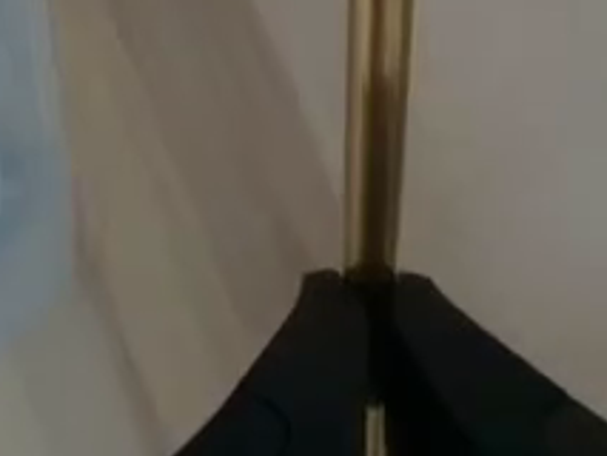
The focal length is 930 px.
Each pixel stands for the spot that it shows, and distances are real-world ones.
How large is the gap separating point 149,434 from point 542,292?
0.262 ft

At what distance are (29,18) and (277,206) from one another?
6.2 centimetres

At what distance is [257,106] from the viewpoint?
0.584 feet

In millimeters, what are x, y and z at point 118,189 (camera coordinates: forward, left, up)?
(181, 36, 8)

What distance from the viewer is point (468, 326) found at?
0.298 feet

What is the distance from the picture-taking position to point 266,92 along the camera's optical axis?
0.178 metres

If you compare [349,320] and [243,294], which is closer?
[349,320]

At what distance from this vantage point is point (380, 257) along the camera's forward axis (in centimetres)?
10.5

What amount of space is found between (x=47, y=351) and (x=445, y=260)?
8.0 centimetres

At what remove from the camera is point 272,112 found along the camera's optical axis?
17.8cm

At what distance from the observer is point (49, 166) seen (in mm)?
182

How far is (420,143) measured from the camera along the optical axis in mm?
175

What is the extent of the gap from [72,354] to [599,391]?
100 millimetres

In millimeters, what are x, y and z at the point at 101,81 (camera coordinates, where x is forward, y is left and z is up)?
(181, 40, 29)

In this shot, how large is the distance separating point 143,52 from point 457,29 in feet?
0.200

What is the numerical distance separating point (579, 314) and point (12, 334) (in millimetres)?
109

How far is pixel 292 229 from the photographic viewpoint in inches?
7.00

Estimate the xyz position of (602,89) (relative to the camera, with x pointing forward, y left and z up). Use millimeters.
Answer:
(172, -56, 26)

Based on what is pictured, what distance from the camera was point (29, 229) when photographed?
18.2cm
